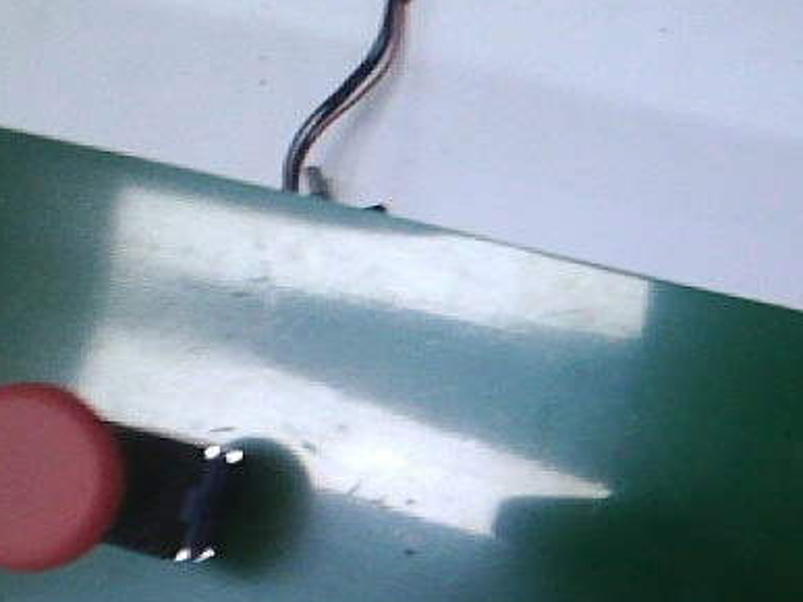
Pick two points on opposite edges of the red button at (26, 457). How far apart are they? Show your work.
Real span: about 3.6 cm
Endpoints: (26, 382), (26, 569)
Span in the image = 569 - 382 = 187 px
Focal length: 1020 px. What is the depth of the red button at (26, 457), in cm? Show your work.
Distance = focal length * real span / span in the image = 1020 * 3.6 / 187 = 19.6 cm
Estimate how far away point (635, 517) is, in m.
0.270
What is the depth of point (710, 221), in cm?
34.2
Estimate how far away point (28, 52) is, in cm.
35.4
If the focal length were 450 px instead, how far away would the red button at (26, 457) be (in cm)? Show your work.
Distance = focal length * real span / span in the image = 450 * 3.6 / 187 = 8.7 cm
